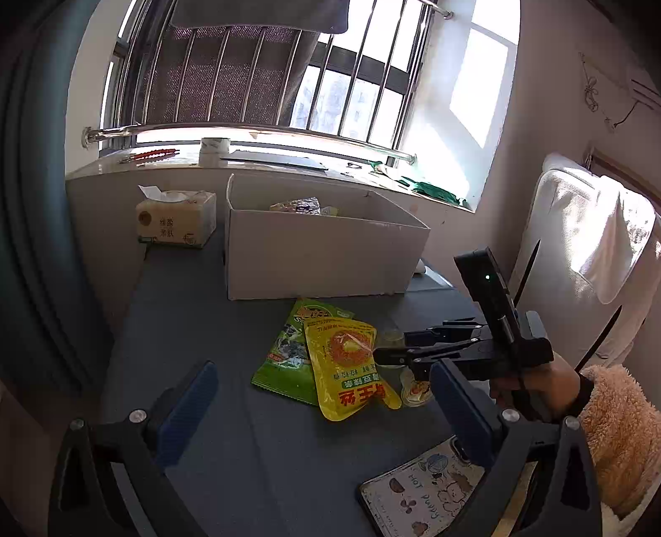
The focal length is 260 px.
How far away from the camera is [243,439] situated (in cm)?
16.5

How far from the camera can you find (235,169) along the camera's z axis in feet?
1.579

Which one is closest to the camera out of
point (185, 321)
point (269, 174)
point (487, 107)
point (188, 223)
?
point (185, 321)

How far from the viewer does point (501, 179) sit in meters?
0.721

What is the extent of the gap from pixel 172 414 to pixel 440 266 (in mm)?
897

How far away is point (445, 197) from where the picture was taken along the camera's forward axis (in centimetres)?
77.5

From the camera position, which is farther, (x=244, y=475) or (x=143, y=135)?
(x=143, y=135)

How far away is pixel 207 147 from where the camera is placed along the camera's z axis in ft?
2.136

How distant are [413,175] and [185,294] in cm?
106.9

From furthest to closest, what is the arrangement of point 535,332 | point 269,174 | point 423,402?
point 269,174, point 423,402, point 535,332

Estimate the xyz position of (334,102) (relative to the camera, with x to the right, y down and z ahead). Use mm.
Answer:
(19, -655, 862)

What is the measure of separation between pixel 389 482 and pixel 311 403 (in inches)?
4.00

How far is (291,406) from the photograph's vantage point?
0.206 metres

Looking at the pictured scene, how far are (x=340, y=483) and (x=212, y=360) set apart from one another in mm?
167

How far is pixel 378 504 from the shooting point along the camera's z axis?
0.128m

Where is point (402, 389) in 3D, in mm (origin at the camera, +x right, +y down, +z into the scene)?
(75, 123, 234)

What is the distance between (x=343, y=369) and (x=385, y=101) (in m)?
1.138

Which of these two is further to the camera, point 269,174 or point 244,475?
point 269,174

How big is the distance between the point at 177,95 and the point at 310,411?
1027 millimetres

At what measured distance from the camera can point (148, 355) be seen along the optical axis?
20.4 centimetres

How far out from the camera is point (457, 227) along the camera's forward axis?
0.775 meters

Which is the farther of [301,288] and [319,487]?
[301,288]

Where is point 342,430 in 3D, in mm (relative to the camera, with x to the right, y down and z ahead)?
(11, 142, 195)
